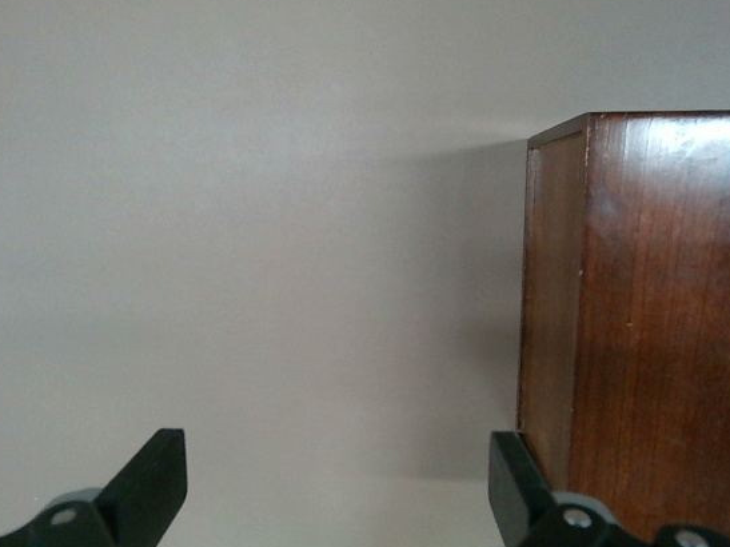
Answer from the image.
Point to the box, then give the depth in inches.
[666, 324], 14.6 inches

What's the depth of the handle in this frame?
I don't see the handle anywhere in the frame.

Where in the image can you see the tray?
I can't spot any tray.

Depth reading at the point at [502, 368]?
23.9 inches.

If I'm looking through this camera, how far away is the point at [454, 15]?
21.7 inches.

